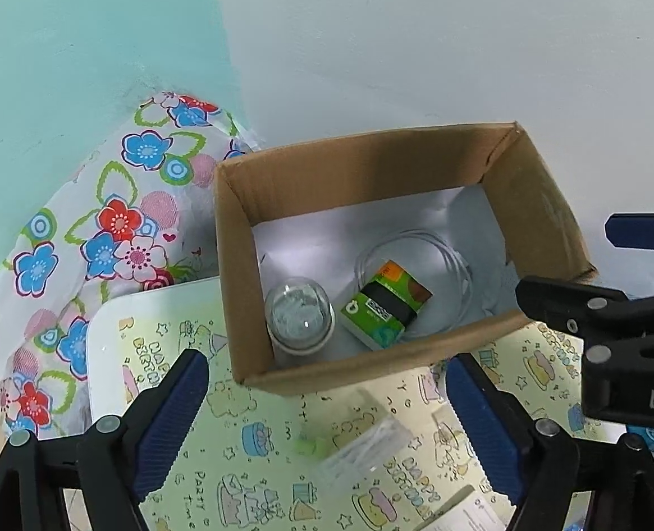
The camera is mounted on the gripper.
Taking the point at (163, 5) as the reference, the point at (165, 54) is farther away by 73mm.
Taking the point at (336, 16) as the reference, the point at (75, 177) is farther away by 80mm.
Taking the point at (465, 256) as the reference, the point at (233, 104) is farther away by 124mm.
In the real scene, the point at (163, 5) and the point at (233, 104) are separated by 201mm, point to point.
In camera coordinates, the point at (305, 78) has a depth of 406mm.
